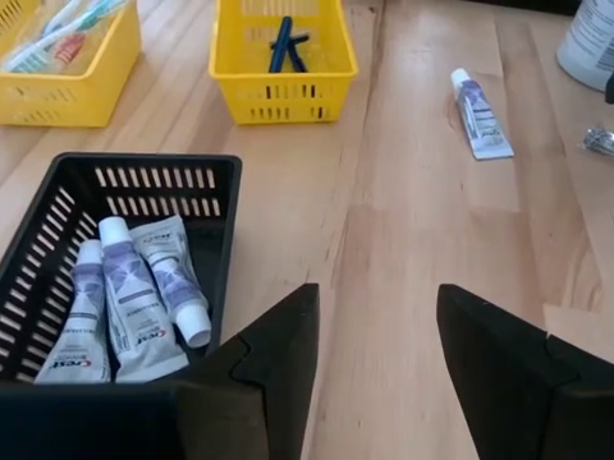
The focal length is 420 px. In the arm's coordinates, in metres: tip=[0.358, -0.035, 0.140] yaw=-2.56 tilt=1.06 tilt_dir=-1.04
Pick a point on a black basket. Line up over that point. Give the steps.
Black basket: pixel (21, 320)
Spot straight below the gripper: (339, 445)
Error right in the picture ≈ -0.165 m
Error up in the picture ≈ 0.045 m
Picture right, in the arm's axes = (cos(yaw), sin(yaw)) = (cos(-2.56), sin(-2.56)) = (-0.836, -0.549)
Picture up, in the arm's axes = (-sin(yaw), cos(yaw)) = (0.549, -0.836)
Move = error right · picture right + error up · picture up = -0.165 · (-0.836, -0.549) + 0.045 · (0.549, -0.836) = (0.163, 0.053) m
Target = tip + move = (0.358, -0.035) + (0.163, 0.053) = (0.521, 0.018) m
Distance to move = √(0.163² + 0.053²) = 0.171 m
Lined up before the move (within 0.02 m)? 0.171 ≥ 0.02, so no
